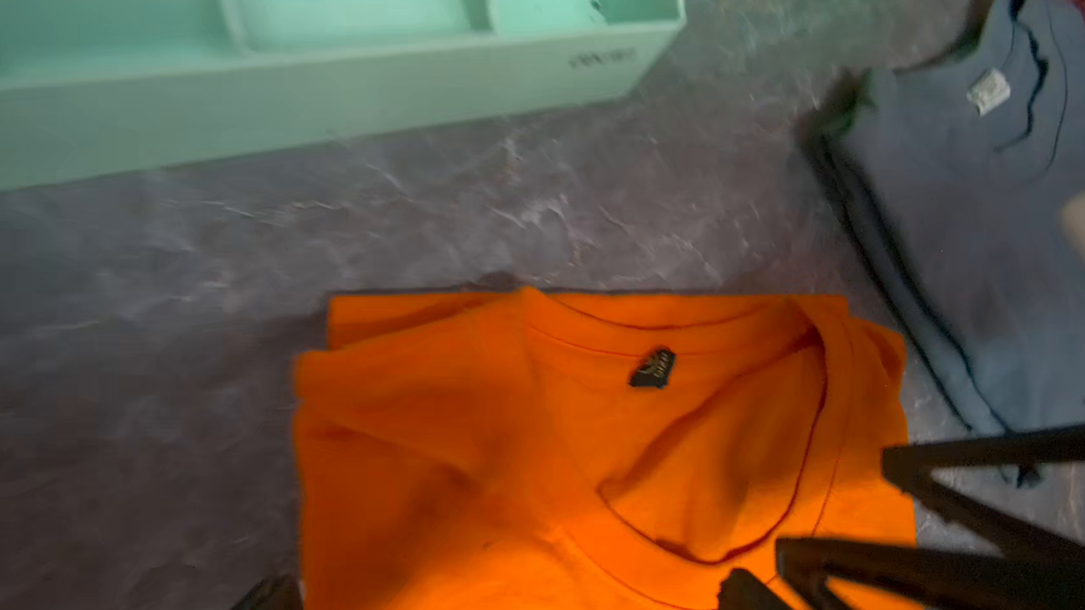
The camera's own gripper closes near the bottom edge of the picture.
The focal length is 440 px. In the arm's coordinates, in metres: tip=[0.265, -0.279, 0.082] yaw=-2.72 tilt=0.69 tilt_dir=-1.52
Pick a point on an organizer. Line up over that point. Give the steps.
Organizer: pixel (366, 68)
Where the gripper would land: (461, 535)
Error right in the image ≈ -0.036 m
Error up in the image ≈ 0.140 m
Image right, in the arm's axes = (cos(yaw), sin(yaw)) = (cos(-2.72), sin(-2.72)) = (-0.912, -0.409)
Image up, in the arm's axes = (-sin(yaw), cos(yaw)) = (0.409, -0.912)
Move = error right × image right + error up × image up = -0.036 × (-0.912, -0.409) + 0.140 × (0.409, -0.912) = (0.090, -0.113) m
Goal = tip + move = (0.265, -0.279) + (0.090, -0.113) = (0.355, -0.392) m
Length of the move = √(0.090² + (-0.113)²) = 0.144 m
Lined up to begin with (within 0.02 m)? 0.144 ≥ 0.02, so no
